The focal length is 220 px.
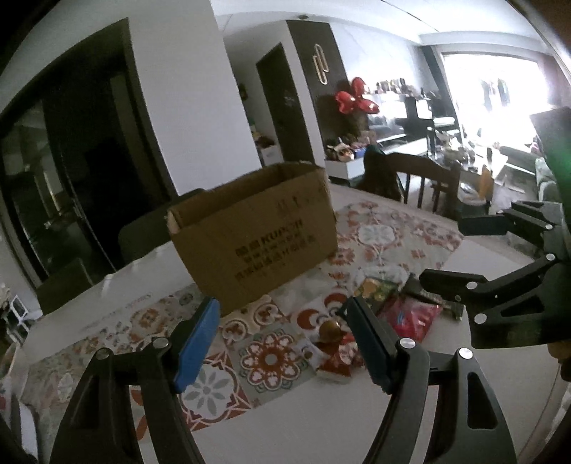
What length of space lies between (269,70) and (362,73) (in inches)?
52.71

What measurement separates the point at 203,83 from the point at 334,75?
187.9cm

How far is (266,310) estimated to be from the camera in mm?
304

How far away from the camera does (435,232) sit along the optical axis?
13.23 inches

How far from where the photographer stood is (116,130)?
1030 millimetres

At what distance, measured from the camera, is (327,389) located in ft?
0.602

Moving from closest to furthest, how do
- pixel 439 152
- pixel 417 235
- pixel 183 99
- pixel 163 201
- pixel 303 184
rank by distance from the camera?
pixel 303 184 → pixel 417 235 → pixel 183 99 → pixel 163 201 → pixel 439 152

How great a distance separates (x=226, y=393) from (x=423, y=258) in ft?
1.100

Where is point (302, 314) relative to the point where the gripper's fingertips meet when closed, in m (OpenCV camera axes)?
(0.027, 0.061, 0.151)

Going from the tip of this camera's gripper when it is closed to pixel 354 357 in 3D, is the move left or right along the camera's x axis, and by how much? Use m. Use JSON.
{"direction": "right", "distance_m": 0.073}

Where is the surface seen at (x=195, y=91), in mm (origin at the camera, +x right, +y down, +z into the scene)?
(-546, -943, 1055)

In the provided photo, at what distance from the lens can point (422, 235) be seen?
345mm

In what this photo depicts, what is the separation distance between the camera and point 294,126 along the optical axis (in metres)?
2.784

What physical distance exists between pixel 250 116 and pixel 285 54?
182.6 cm

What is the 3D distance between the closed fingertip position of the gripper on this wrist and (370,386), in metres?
0.145

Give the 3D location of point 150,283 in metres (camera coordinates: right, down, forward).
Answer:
(-0.318, 0.099, 0.452)

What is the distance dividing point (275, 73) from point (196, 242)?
3.242m

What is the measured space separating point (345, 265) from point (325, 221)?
7.7 cm

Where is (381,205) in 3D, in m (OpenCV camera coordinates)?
(0.229, -0.086, 0.470)

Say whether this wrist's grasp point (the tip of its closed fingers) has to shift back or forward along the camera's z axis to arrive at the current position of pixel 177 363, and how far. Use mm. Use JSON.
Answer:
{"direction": "back", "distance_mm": 66}

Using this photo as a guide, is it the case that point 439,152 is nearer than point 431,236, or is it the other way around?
point 431,236

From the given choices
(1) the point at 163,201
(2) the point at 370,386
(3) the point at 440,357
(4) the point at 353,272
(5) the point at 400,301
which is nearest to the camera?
(3) the point at 440,357

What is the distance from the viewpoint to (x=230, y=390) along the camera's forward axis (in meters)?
0.204

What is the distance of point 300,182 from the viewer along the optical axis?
0.284 meters

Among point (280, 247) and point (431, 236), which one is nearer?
point (280, 247)

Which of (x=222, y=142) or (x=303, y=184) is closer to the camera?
(x=303, y=184)

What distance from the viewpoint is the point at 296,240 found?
1.041 feet
